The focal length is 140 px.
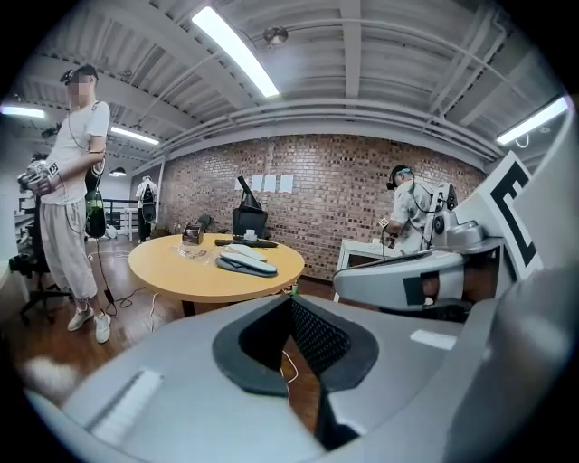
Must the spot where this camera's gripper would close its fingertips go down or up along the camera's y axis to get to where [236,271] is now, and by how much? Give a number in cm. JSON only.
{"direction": "down", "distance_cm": 11.8}

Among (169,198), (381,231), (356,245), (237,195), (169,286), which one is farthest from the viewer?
(169,198)

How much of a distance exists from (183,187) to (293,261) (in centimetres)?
380.6

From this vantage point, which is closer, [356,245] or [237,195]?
[356,245]

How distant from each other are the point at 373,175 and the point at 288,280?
6.540ft

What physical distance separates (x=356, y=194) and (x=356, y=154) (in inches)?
25.06

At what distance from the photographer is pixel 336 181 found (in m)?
1.903

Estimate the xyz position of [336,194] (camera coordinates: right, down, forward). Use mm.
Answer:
(707, -507, 1912)

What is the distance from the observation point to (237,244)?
2.622 ft

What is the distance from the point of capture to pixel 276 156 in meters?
2.166

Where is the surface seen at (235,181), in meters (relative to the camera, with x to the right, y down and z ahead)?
(-1.016, -0.921, 2.440)

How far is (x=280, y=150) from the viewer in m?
2.142

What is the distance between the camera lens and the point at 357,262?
1854 mm

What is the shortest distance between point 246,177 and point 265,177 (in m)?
0.401

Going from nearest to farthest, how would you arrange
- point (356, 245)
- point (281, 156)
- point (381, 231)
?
point (356, 245) < point (381, 231) < point (281, 156)

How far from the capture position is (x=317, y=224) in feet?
6.627

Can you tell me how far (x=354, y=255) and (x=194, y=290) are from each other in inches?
77.52

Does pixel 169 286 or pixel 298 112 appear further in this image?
pixel 298 112

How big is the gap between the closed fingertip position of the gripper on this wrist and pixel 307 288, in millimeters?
1961

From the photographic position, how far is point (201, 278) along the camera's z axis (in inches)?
16.21

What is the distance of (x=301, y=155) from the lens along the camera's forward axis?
2037 millimetres

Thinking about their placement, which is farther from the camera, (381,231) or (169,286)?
(381,231)

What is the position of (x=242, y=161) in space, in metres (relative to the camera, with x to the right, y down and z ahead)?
(-0.873, -1.296, 2.375)

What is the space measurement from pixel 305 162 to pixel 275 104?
100.1cm

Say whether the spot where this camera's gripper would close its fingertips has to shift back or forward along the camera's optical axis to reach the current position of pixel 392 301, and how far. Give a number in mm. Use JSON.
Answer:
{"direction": "back", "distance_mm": 30}

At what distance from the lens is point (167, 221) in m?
3.305

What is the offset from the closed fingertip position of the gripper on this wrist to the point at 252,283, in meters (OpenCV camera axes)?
(-0.133, 0.136, 0.339)
